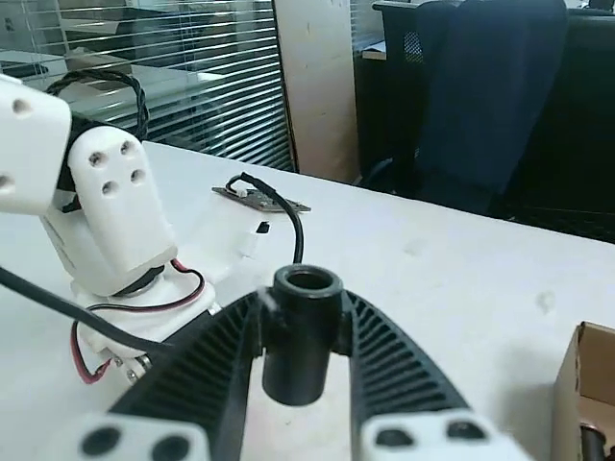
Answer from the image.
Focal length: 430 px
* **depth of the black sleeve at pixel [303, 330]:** 11.9 cm
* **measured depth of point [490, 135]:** 44.9 cm
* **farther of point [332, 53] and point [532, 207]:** point [332, 53]
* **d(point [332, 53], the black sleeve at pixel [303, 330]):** 125.2 cm
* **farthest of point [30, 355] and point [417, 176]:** point [417, 176]
